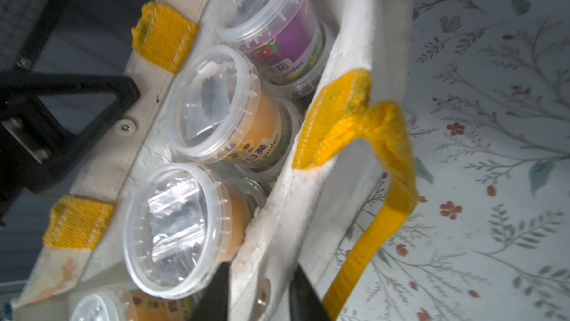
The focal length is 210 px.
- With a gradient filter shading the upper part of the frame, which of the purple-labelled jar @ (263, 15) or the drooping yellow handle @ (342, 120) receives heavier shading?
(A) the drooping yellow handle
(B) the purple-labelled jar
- (B)
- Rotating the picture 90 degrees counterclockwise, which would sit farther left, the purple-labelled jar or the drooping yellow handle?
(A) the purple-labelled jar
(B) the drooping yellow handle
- (A)
